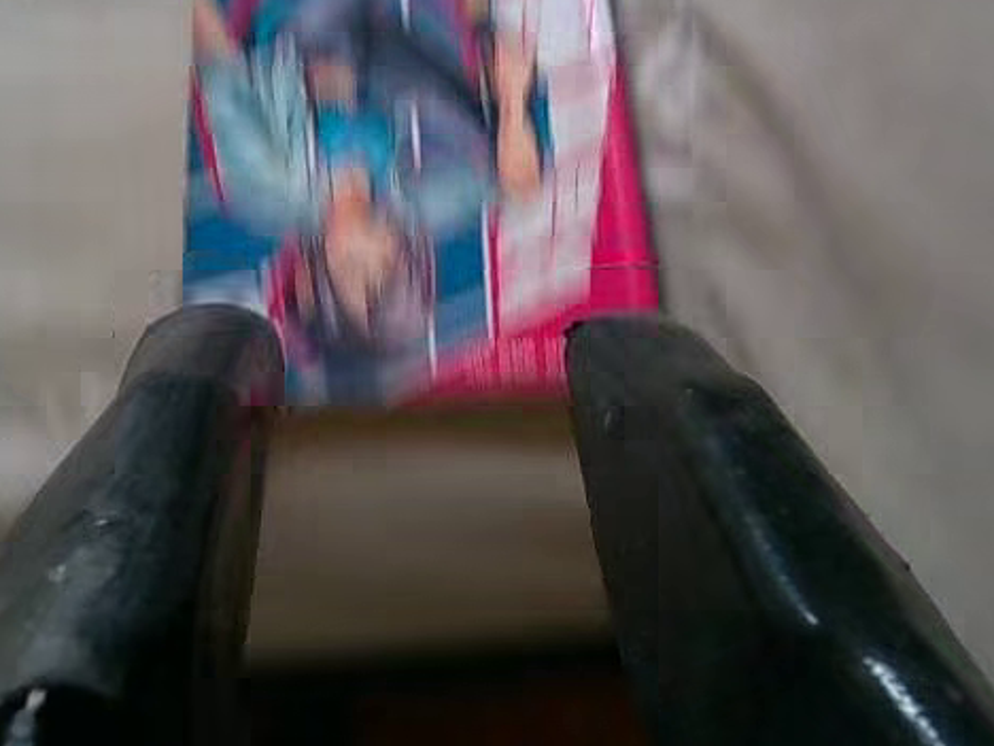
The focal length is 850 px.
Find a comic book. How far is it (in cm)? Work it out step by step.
Pixel: (417, 188)
Edge pixels: (192, 132), (627, 111)
Apparent span = sqrt((627 - 192)**2 + (132 - 111)**2) = 436 px
True span ~ 14.4 cm
Depth = focal length * true span / apparent span = 850 * 14.4 / 436 = 28.1 cm
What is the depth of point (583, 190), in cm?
27.3
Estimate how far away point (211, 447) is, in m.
0.066
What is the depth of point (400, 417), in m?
0.257
